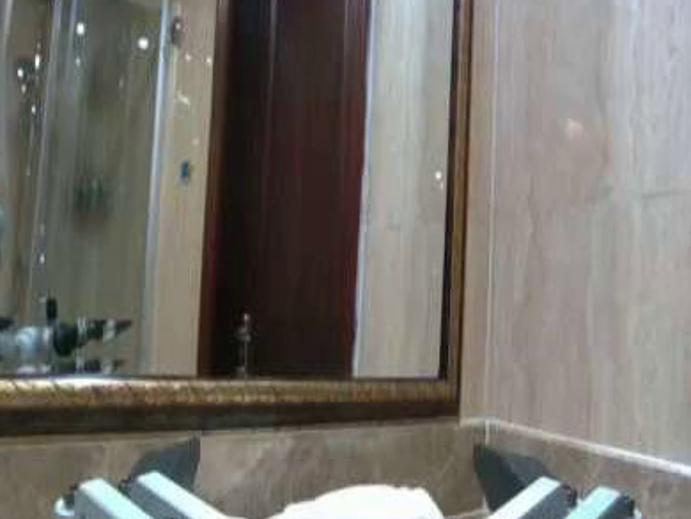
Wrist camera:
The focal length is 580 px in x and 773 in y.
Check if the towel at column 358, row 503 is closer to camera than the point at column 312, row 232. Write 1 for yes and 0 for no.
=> 1
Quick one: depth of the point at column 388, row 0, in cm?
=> 128.4 centimetres
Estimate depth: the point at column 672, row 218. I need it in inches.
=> 32.9 inches
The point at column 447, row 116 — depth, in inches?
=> 39.9 inches
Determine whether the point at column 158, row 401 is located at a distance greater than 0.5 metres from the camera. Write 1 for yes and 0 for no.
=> 1
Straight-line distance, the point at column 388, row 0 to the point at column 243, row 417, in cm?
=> 84.5 centimetres
